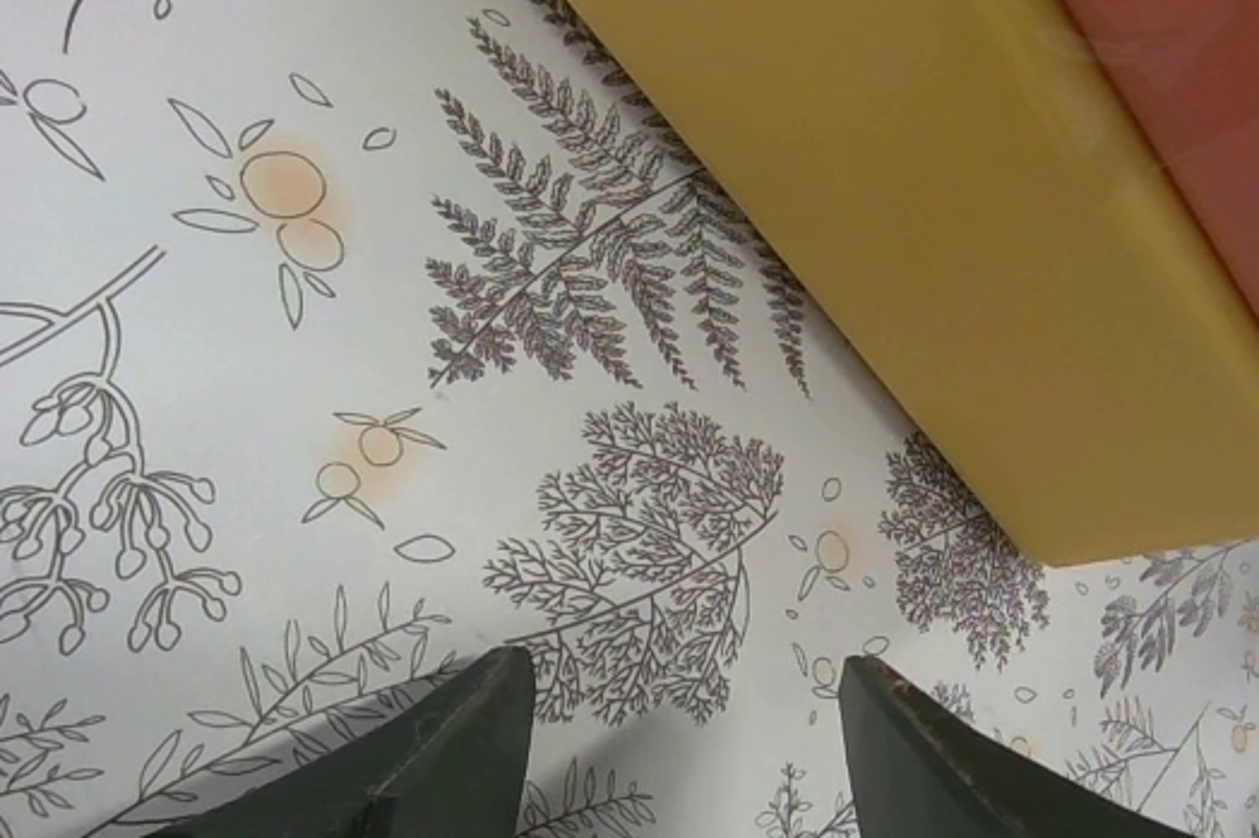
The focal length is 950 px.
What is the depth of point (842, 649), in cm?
19.7
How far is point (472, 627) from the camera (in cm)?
15.2
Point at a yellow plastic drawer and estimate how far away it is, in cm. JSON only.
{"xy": [921, 135], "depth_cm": 16.4}
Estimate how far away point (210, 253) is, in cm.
13.8
